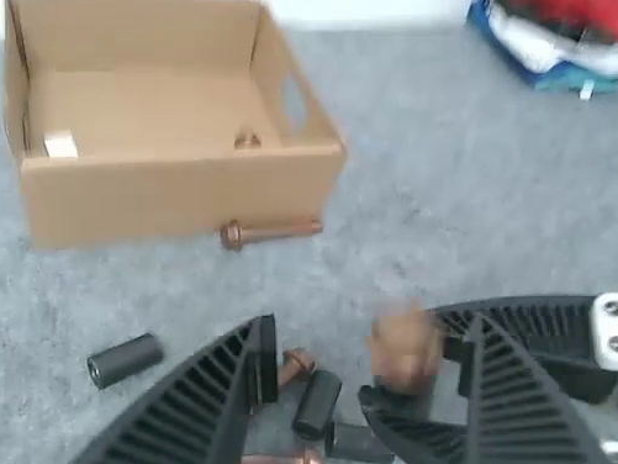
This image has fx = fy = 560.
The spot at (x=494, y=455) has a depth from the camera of 83 mm.
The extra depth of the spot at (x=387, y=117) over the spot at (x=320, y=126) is 127 mm.
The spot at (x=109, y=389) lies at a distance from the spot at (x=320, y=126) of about 216 mm.
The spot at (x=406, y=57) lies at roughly 606 mm from the camera.
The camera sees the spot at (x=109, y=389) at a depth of 287 mm.
